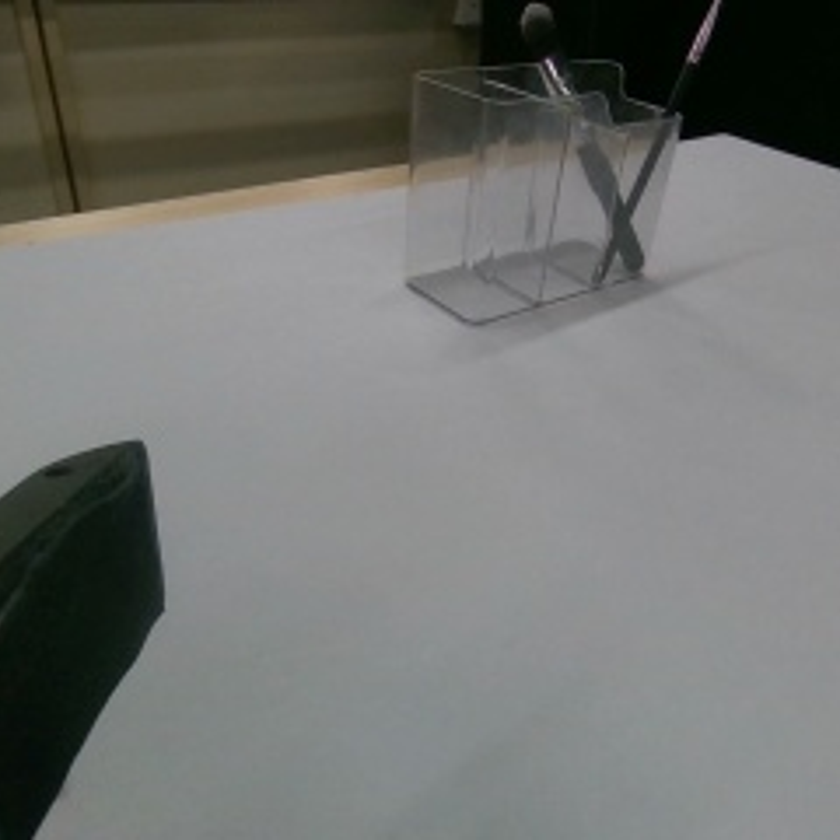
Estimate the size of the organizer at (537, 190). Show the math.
True size ≈ 11.2 cm
Edges: (542, 78), (542, 302)
Apparent size = 302 - 78 = 224 px
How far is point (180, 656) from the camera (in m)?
0.193
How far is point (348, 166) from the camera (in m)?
1.709
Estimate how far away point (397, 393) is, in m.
0.302
